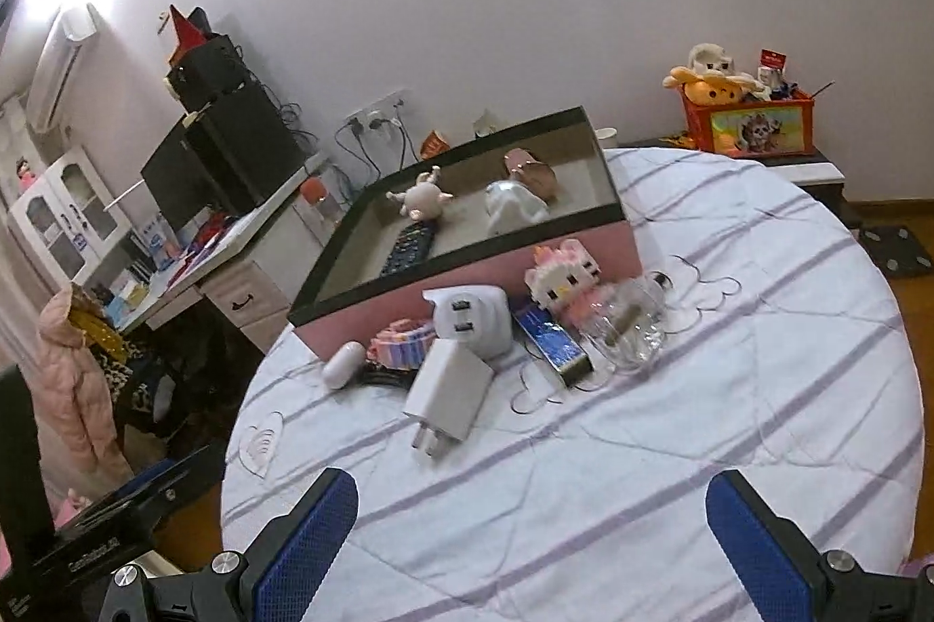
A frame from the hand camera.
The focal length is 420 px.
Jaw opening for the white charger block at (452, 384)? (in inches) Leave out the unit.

1.6

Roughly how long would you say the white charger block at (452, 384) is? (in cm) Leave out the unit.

6.4

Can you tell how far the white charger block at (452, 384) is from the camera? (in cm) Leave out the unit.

23.2

